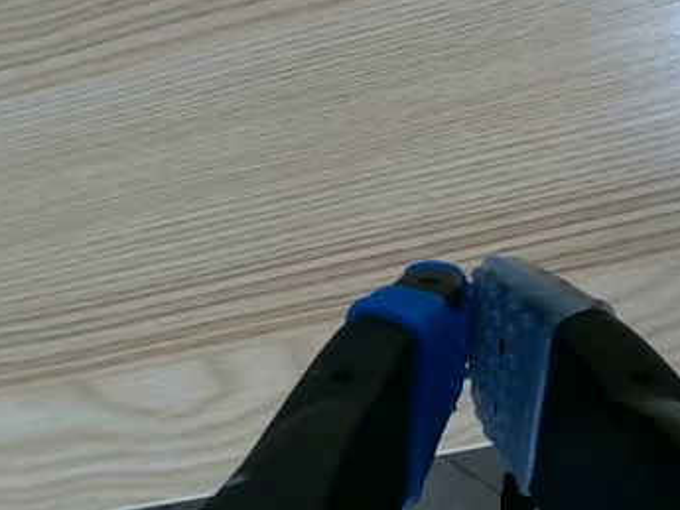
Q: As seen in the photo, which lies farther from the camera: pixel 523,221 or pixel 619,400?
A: Checking pixel 523,221 against pixel 619,400, the farther from the camera turns out to be pixel 523,221.
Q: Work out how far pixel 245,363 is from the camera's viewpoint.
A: The range from the camera to pixel 245,363 is 20.0 cm.
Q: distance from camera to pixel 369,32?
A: Pixel 369,32 sits 20.8 cm from the camera.
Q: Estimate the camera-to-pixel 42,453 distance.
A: Pixel 42,453 is at a depth of 21.0 cm.
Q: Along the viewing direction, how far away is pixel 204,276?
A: Along the camera's viewing axis, pixel 204,276 is 20.7 cm out.
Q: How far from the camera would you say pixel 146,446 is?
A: The camera sees pixel 146,446 at a depth of 20.3 cm.
